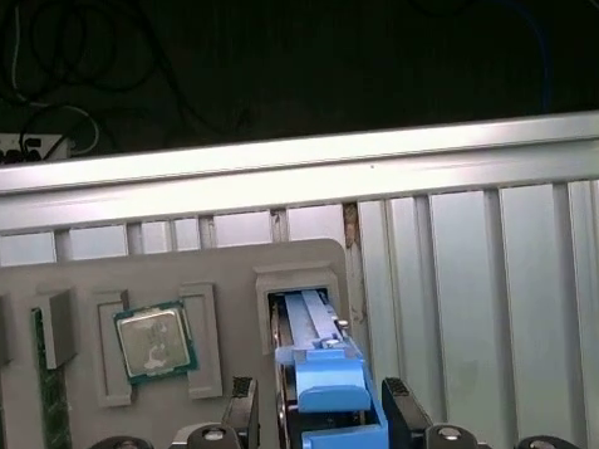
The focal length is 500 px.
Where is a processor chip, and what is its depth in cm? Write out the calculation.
Position in the image: (155, 333)
Endpoints: (147, 309), (163, 375)
Span in the image = sqrt((163 - 147)^2 + (375 - 309)^2) = 68 px
True span: about 3.5 cm
Distance from the camera = focal length * true span / span in the image = 500 * 3.5 / 68 = 25.7 cm
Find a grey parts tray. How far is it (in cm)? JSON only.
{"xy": [224, 286], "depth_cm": 26.5}
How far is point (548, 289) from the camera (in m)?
0.28
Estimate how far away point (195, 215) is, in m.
0.27
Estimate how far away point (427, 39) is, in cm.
109.4
